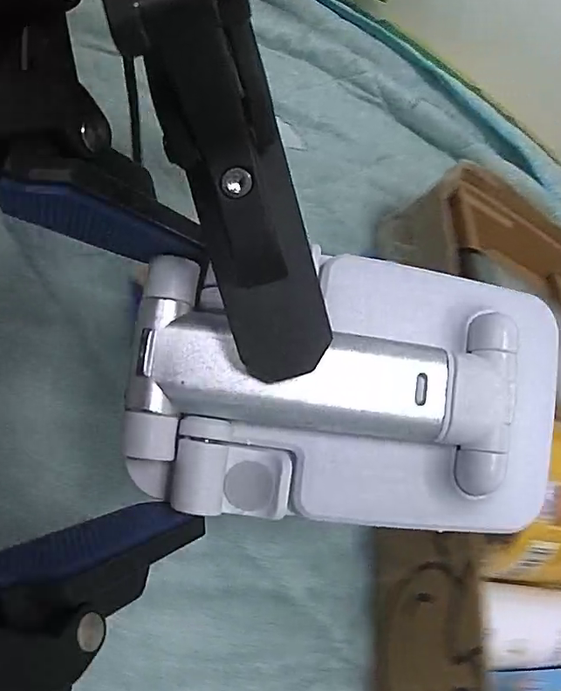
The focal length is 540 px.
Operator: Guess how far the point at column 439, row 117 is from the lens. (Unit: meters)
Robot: 0.500
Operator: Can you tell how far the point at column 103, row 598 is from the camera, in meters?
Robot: 0.080
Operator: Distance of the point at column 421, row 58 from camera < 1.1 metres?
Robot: Yes.
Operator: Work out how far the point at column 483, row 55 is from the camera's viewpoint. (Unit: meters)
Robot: 0.762
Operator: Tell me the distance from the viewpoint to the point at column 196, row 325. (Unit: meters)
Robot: 0.117
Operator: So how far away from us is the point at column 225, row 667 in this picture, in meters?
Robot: 0.175
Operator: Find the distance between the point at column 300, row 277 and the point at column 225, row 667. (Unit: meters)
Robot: 0.156
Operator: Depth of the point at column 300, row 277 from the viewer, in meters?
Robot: 0.100
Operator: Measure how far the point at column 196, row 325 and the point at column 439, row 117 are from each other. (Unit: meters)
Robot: 0.482
